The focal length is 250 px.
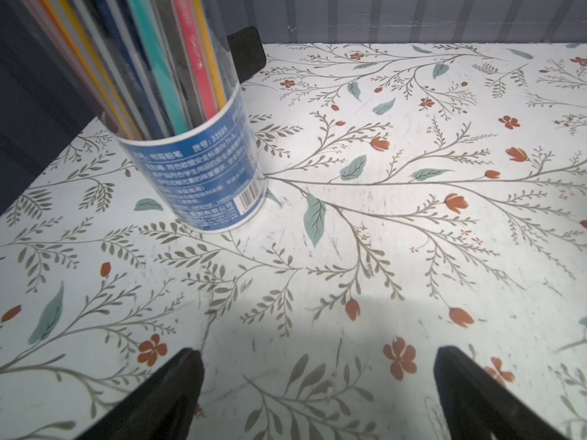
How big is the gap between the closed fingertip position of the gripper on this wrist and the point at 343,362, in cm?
3.4

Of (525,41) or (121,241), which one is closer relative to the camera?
(121,241)

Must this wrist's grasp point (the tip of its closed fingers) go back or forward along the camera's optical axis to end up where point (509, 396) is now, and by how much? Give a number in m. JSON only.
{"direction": "back", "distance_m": 0.032}

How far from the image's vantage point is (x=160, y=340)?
139mm

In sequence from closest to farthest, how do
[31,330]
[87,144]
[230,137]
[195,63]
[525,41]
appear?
[195,63]
[230,137]
[31,330]
[87,144]
[525,41]

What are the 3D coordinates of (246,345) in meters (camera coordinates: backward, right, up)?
(-0.131, -0.024, -0.061)

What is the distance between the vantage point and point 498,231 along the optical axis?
0.146m

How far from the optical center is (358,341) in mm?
125

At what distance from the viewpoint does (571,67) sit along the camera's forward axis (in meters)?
0.231

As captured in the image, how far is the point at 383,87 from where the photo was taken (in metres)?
0.245

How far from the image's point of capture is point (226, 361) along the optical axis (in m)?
0.129

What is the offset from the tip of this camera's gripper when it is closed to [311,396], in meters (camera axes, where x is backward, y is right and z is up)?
(-0.020, 0.000, -0.027)

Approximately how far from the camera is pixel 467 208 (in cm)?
15.8

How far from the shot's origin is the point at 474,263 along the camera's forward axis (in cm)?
13.8

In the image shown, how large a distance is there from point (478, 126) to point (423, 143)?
0.055 m

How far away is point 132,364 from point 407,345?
14.1 centimetres

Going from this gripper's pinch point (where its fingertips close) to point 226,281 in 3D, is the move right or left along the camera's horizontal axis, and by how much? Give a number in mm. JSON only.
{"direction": "left", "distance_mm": 48}

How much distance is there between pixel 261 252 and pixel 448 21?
0.374m

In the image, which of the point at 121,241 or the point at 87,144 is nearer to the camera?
the point at 121,241

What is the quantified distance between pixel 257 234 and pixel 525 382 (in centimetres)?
15.8

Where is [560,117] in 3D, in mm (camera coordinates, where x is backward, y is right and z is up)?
(-194, 233, 84)

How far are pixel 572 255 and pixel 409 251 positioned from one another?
0.311ft

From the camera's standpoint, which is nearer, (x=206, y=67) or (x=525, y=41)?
(x=206, y=67)

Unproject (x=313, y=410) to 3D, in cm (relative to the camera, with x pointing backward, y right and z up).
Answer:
(-11.2, 0.9, -8.1)

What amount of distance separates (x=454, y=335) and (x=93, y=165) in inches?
11.43

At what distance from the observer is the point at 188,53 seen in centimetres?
10.0

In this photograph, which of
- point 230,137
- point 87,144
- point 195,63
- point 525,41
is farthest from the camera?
point 525,41
